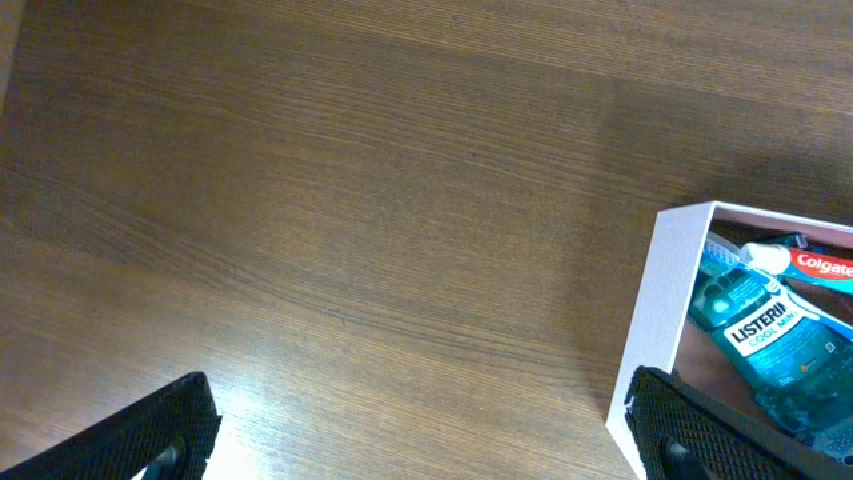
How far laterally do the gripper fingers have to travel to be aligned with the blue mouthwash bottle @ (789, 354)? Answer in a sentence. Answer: Centering the tool tip on the blue mouthwash bottle @ (789, 354) calls for a sideways translation of 266 mm to the right.
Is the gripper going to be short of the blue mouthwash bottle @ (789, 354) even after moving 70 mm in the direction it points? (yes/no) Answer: yes
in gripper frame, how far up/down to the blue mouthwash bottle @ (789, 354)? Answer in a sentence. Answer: The up/down move of the end effector in its own frame that lines it up with the blue mouthwash bottle @ (789, 354) is 141 mm down.
